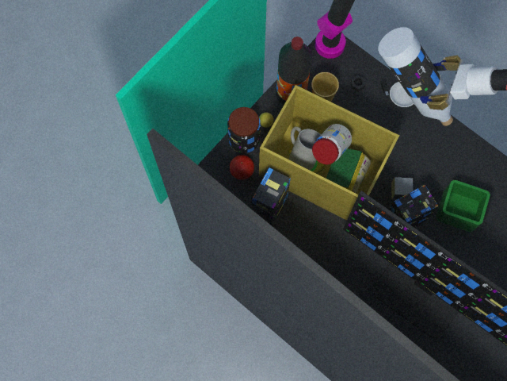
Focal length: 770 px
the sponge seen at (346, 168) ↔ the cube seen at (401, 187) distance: 0.6 feet
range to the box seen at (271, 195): 6.5 feet
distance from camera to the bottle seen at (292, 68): 6.6 feet
